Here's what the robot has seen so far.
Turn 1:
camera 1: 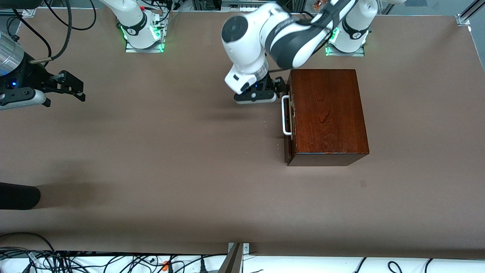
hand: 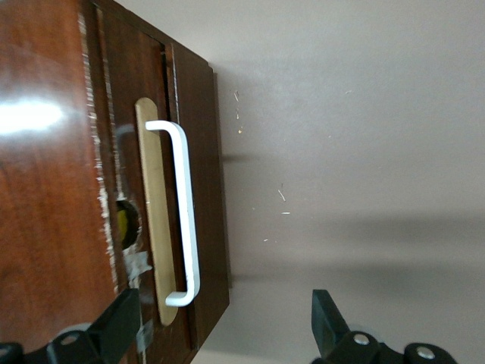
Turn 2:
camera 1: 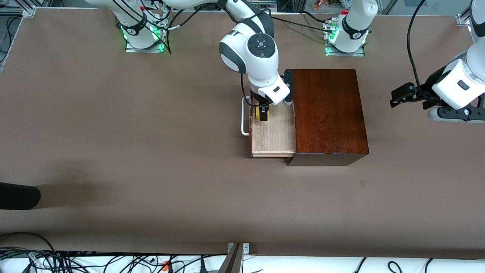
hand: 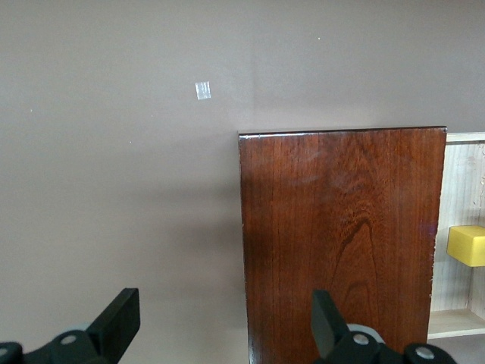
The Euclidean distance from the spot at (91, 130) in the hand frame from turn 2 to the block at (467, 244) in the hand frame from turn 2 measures 0.66 m.
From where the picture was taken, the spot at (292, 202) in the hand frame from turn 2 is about 0.37 m away.
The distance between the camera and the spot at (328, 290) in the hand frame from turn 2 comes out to 0.39 m.
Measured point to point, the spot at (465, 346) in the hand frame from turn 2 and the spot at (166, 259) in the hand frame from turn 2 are 0.71 m apart.
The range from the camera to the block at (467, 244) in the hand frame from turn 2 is 0.45 m.
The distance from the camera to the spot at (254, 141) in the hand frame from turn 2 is 0.35 m.
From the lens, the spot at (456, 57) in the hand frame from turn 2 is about 0.54 m away.
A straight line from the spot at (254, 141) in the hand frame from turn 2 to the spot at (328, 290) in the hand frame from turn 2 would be 0.22 m long.
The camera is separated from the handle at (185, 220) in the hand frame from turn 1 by 0.25 m.
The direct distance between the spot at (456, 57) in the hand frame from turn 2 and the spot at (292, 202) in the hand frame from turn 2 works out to 0.45 m.
